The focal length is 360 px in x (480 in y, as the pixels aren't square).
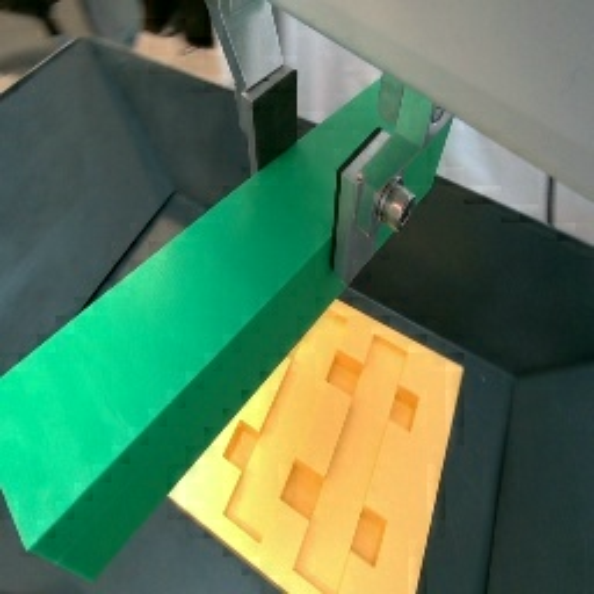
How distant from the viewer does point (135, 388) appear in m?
0.094

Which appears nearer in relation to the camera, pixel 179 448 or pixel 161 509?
pixel 179 448

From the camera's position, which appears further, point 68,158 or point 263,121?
point 68,158

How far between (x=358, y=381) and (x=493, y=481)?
0.553 ft

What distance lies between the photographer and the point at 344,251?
0.400 ft

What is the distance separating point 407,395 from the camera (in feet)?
1.276

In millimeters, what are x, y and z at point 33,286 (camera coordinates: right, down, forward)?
(-327, -10, 456)

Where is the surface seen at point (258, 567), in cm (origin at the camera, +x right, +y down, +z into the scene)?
(-2.7, 17.6, 31.1)

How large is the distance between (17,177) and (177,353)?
0.494 metres

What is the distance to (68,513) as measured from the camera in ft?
0.266

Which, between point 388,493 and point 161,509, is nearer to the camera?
point 388,493

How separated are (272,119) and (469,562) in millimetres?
383

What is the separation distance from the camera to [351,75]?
53.5 centimetres

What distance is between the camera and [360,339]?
0.411 m

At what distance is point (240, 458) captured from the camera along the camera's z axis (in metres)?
0.359

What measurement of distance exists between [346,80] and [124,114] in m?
0.339

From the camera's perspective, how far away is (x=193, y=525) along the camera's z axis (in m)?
0.375

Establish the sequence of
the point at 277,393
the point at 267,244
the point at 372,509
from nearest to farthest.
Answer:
the point at 267,244
the point at 372,509
the point at 277,393

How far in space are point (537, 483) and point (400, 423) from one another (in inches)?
5.40

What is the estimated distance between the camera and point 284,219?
127 millimetres

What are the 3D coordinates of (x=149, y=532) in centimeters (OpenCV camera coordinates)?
(-14.6, 18.3, 37.2)

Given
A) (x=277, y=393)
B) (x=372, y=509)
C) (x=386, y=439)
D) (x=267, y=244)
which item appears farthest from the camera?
(x=277, y=393)

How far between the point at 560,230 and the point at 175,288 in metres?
0.379
